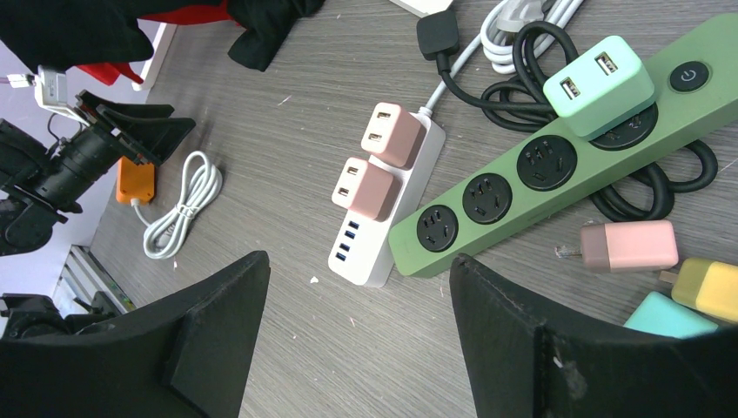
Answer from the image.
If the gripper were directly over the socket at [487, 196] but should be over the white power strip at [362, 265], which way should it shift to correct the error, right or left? Left
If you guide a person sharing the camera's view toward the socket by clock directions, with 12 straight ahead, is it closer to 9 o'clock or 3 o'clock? 3 o'clock
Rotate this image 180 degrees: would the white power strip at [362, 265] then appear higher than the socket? Yes
